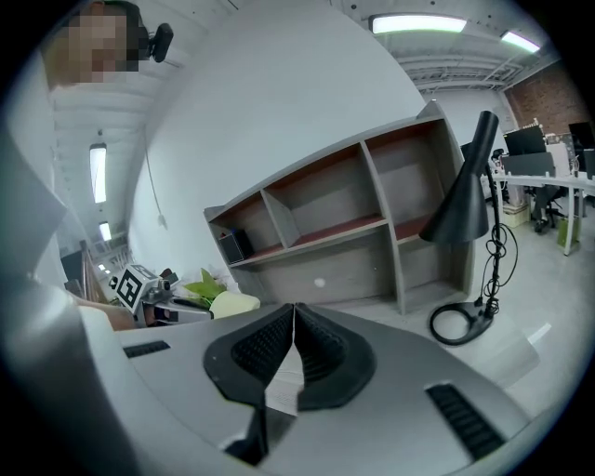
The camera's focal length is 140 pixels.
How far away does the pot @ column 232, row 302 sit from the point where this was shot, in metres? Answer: The depth is 0.240 metres.
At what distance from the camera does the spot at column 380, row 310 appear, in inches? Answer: About 17.4 inches from the camera.
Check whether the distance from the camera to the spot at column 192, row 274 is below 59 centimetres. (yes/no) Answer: no
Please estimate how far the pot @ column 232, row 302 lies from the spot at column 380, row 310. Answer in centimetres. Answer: Estimated: 50.3 centimetres.
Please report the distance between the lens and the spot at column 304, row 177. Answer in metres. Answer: 0.485 metres, roughly.
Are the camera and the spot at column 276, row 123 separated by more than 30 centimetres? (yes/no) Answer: yes
